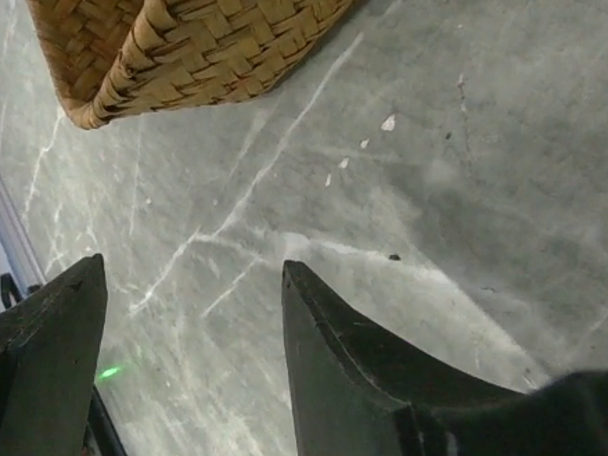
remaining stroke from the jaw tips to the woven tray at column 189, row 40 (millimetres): 33
